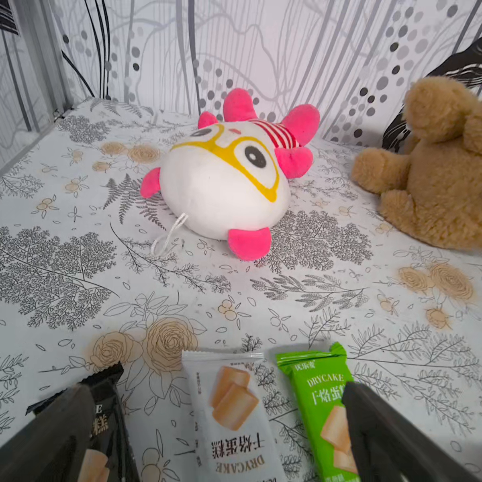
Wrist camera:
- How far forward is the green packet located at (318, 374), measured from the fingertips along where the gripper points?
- About 6.7 centimetres.
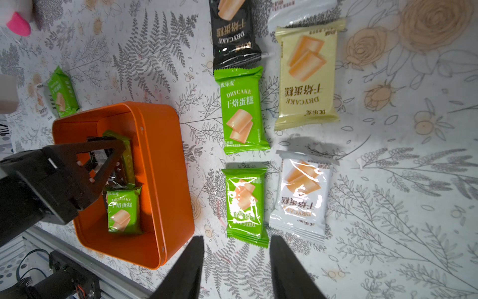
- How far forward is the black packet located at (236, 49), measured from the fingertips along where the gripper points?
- About 12.0 centimetres.
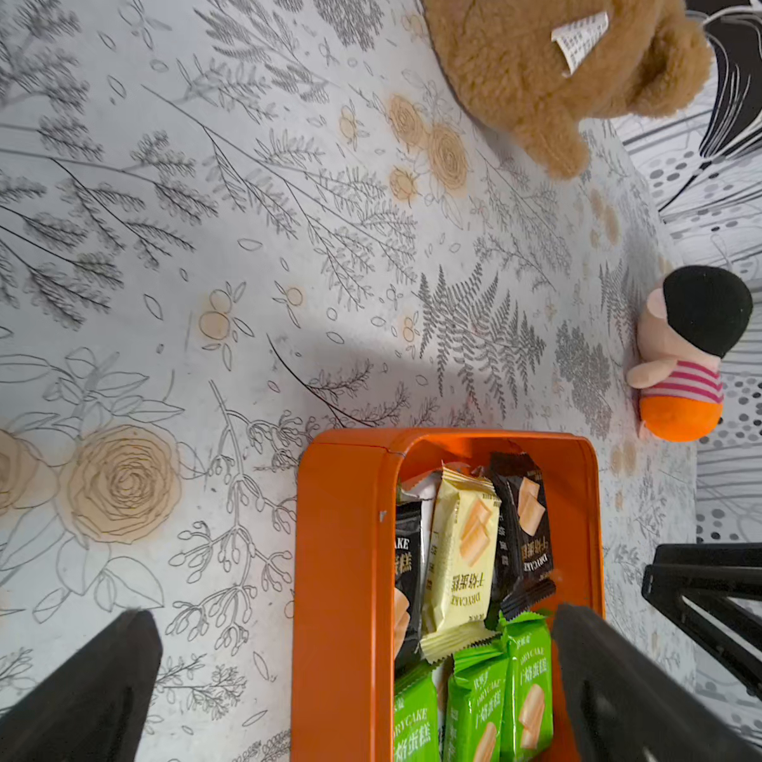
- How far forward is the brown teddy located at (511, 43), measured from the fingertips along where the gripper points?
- About 24.3 centimetres.
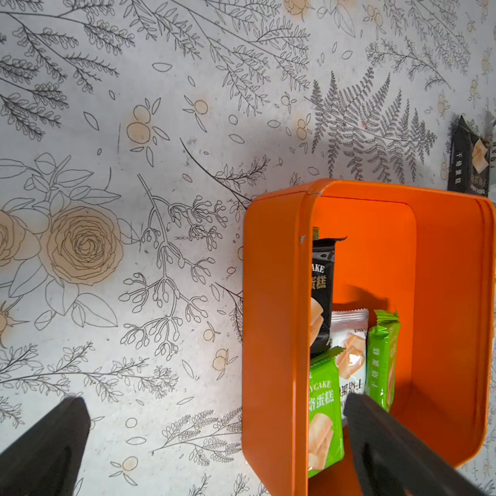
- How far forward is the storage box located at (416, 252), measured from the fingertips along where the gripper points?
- About 16.8 centimetres.
